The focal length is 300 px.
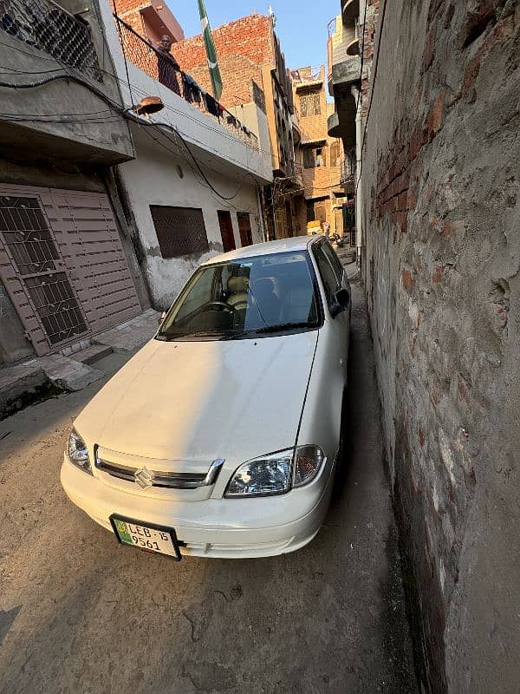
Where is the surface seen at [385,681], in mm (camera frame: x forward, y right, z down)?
(1284, 535, 1427)

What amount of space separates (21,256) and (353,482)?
5386mm

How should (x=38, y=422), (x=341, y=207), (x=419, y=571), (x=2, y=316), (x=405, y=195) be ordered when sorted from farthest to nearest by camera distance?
(x=341, y=207)
(x=2, y=316)
(x=38, y=422)
(x=405, y=195)
(x=419, y=571)

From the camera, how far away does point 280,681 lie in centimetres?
133

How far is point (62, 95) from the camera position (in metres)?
4.31

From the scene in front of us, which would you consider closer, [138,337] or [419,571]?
[419,571]

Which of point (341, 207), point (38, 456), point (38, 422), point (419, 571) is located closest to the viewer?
point (419, 571)

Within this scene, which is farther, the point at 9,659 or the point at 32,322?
the point at 32,322

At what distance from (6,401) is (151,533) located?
11.3 feet

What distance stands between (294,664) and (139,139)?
28.2 ft

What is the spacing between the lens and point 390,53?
2043mm

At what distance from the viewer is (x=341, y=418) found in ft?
6.74

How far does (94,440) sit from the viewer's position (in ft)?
5.77

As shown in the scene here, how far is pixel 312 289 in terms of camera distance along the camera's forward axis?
257cm

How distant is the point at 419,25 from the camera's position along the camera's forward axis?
1.20 m

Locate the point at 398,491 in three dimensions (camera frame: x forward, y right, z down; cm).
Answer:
(183, 84, 88)

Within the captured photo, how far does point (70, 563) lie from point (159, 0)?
2113 centimetres

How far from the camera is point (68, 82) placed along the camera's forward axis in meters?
4.37

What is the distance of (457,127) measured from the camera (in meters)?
0.85

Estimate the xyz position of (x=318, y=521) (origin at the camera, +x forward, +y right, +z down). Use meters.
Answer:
(1.56, 0.30, 0.91)

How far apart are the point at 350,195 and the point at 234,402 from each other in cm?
2255

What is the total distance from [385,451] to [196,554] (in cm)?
159

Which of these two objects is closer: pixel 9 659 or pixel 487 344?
pixel 487 344
